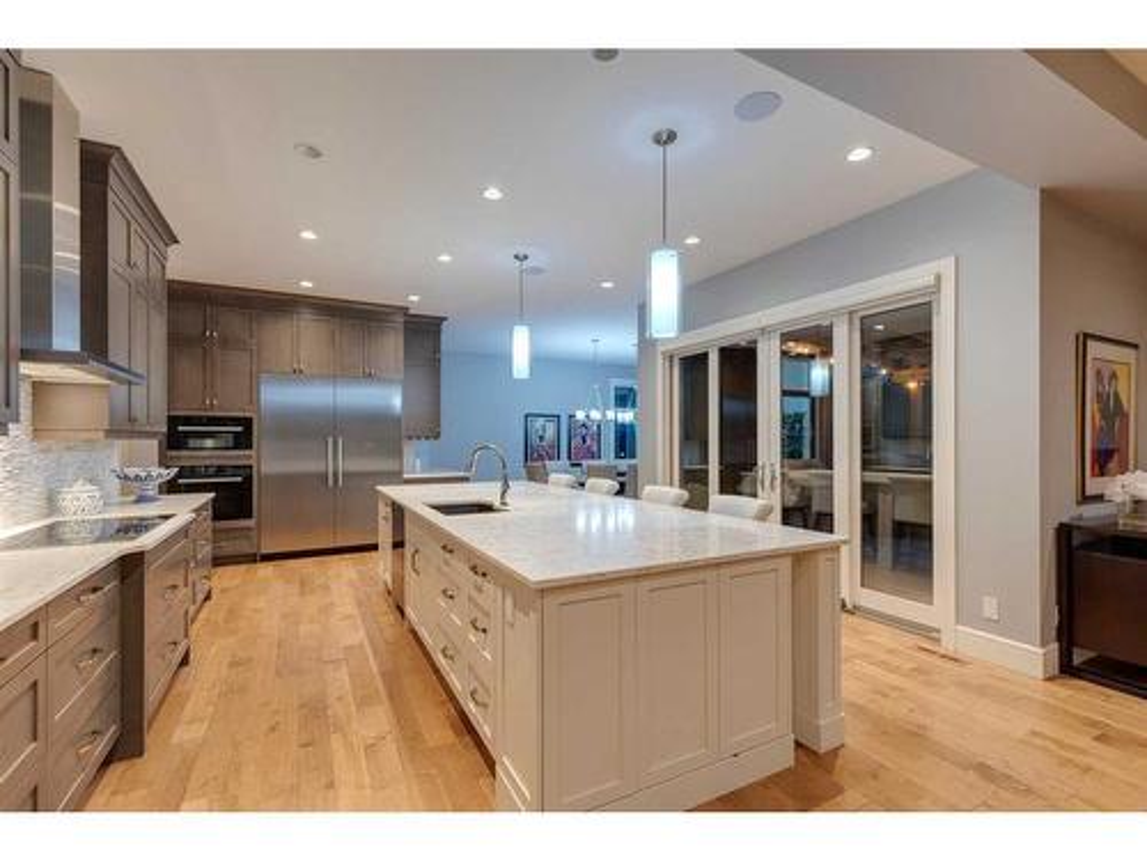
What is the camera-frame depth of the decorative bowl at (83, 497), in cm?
292.8
